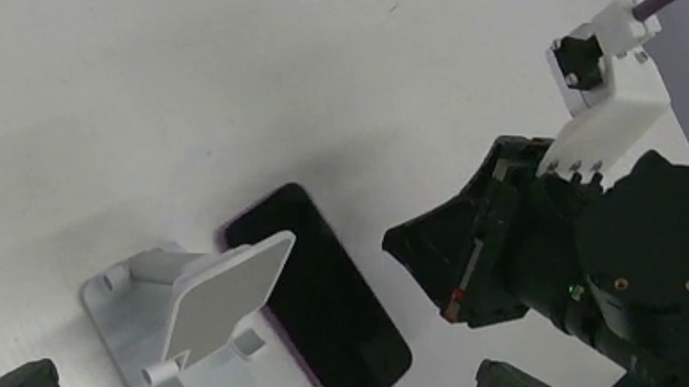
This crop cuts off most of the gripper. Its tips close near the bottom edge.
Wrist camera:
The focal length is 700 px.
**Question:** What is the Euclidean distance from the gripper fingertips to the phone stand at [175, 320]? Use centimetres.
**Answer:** approx. 15.1 centimeters

